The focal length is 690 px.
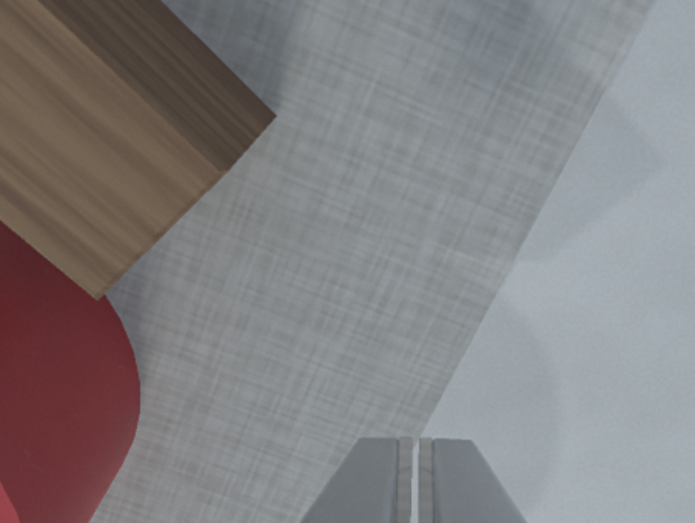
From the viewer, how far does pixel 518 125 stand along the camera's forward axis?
130 millimetres

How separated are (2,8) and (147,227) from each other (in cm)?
3.4

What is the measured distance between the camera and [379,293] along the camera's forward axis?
147mm

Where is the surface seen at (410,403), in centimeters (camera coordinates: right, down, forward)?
(1.4, 3.2, 15.7)

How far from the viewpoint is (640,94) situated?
0.126 meters

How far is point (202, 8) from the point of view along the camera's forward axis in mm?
126

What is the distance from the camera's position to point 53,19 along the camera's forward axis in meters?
0.092

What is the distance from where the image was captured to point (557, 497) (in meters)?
0.165

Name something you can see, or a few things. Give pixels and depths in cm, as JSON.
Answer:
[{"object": "block", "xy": [59, 74], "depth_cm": 9.5}]

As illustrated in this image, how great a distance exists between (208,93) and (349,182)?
35 mm

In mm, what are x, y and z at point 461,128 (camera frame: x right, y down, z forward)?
(22, -25, 131)

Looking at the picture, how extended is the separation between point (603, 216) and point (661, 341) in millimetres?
33

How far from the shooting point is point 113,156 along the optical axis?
0.099m

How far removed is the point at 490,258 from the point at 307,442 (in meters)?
0.061

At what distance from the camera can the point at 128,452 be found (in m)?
0.169
